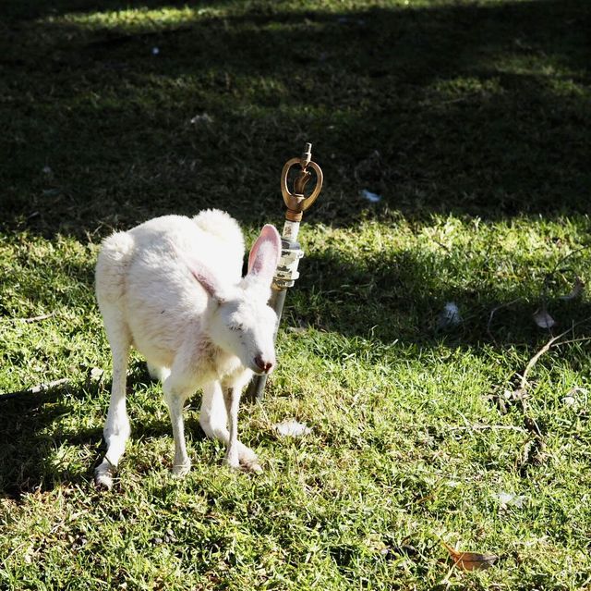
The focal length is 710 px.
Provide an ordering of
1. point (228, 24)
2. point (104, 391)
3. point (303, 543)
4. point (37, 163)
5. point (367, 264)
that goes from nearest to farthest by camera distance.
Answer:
point (303, 543) → point (104, 391) → point (367, 264) → point (37, 163) → point (228, 24)

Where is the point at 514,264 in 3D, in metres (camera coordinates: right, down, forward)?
(1.34, -0.19, 4.33)

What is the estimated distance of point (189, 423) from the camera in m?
3.18

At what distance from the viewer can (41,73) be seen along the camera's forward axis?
6500 mm

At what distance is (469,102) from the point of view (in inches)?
246

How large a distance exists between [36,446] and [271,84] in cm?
435

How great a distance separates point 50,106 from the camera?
19.5 feet

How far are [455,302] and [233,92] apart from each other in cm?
328

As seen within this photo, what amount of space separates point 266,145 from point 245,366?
135 inches

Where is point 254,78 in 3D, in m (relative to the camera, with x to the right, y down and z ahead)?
(-0.38, -1.99, 6.50)

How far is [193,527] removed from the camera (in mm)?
2678

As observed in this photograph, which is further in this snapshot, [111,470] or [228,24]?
[228,24]

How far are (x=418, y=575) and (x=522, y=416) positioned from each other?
1056 millimetres

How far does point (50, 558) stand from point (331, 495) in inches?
42.4

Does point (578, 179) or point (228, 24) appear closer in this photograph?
point (578, 179)

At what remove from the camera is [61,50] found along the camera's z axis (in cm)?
692

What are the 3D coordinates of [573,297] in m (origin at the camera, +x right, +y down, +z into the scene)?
(1.58, 0.01, 4.01)

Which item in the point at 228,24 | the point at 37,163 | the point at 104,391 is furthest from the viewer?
the point at 228,24

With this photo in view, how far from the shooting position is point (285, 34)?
7355mm

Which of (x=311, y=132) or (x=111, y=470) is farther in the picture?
(x=311, y=132)

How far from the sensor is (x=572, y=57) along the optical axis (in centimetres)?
709

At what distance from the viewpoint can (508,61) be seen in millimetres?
6977

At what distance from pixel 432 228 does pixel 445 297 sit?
78cm
